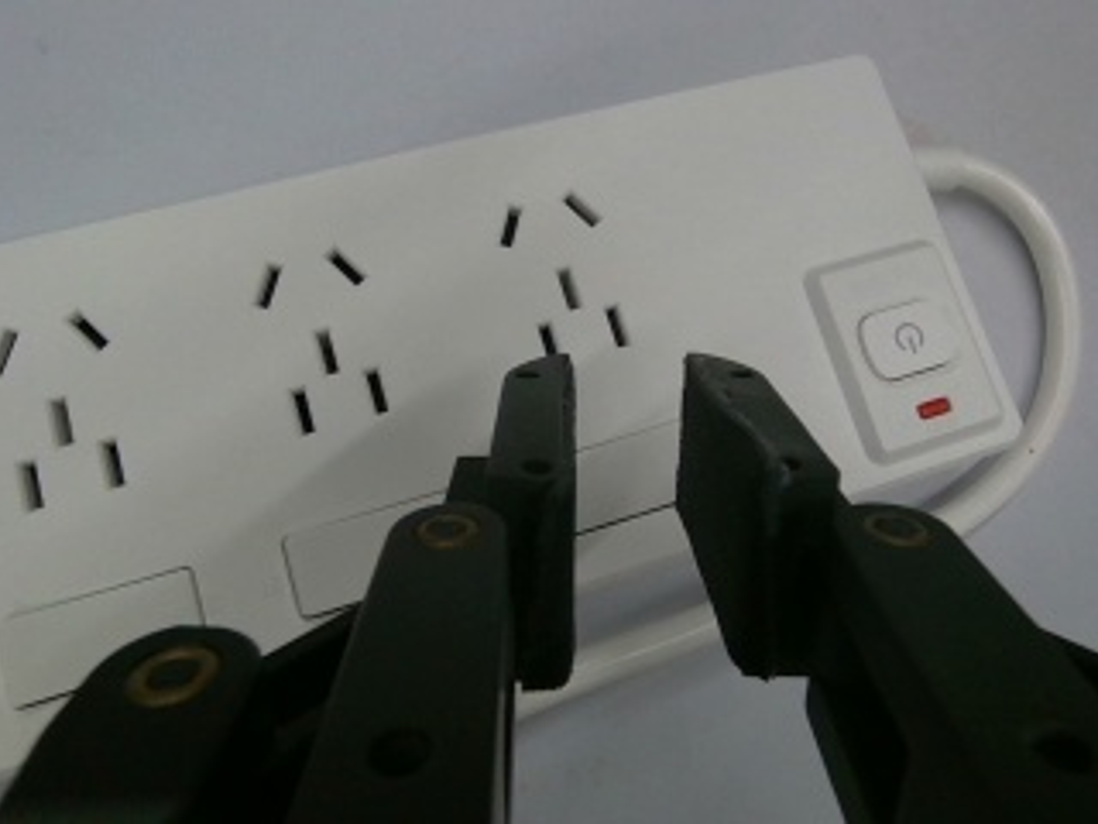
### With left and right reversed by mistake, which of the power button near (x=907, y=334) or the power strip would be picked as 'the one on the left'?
the power button

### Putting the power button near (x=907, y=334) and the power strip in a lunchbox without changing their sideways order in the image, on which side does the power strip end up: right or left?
left

